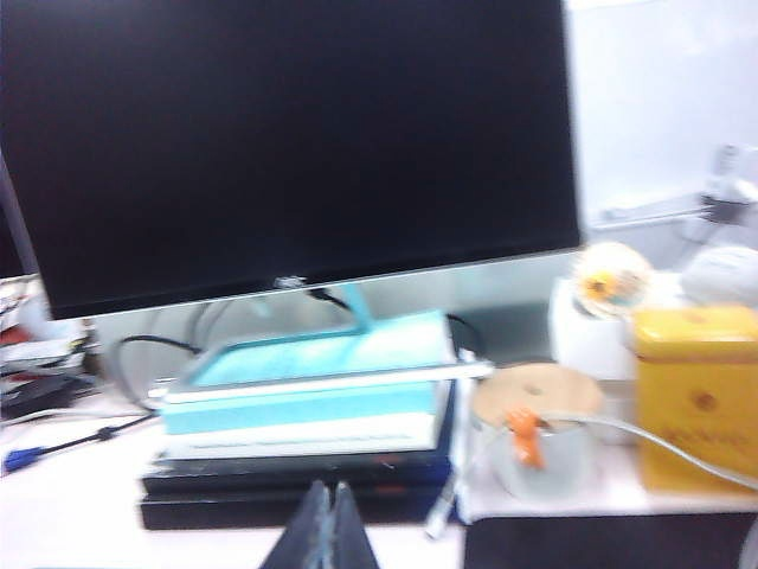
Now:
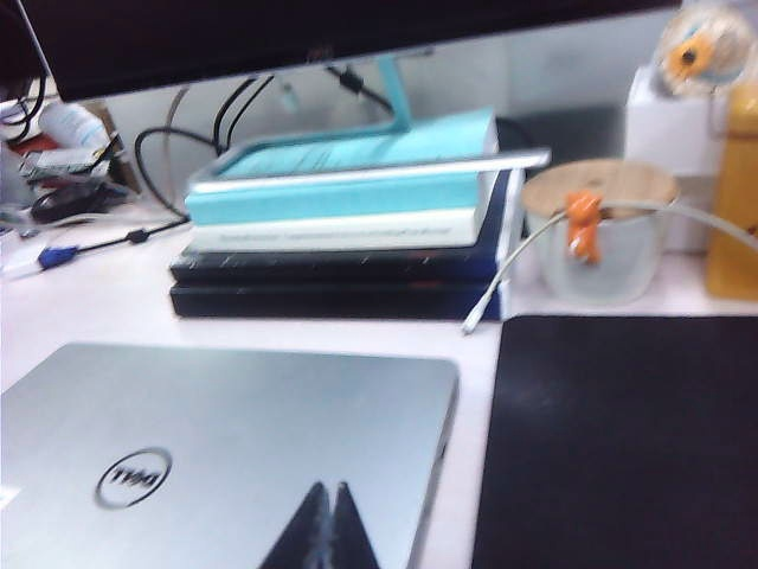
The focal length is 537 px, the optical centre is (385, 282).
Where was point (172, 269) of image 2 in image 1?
[143, 480]
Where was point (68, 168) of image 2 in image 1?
[39, 361]
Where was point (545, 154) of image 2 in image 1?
[488, 365]
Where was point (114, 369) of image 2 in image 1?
out of view
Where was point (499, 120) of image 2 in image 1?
[448, 317]
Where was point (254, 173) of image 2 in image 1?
[225, 382]
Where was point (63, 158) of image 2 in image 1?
[35, 350]
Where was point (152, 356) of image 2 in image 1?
out of view
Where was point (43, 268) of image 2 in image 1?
[7, 472]
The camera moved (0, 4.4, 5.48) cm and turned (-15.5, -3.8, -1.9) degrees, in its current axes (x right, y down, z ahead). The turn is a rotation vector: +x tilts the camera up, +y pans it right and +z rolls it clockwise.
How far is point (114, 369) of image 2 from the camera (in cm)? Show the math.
Match in image 1: out of view, so can't triangulate
Depth by eye ≈ 39.5 cm
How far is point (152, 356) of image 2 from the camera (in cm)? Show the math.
Match in image 1: out of view, so can't triangulate
Depth by eye ≈ 40.2 cm
